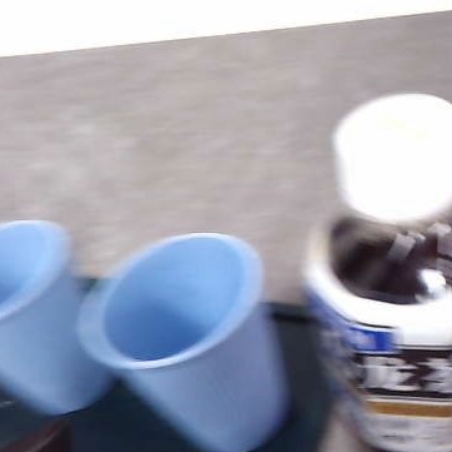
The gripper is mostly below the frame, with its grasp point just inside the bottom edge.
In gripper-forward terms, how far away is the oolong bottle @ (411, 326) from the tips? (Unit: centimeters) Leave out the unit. 3.5
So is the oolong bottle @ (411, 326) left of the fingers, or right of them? right
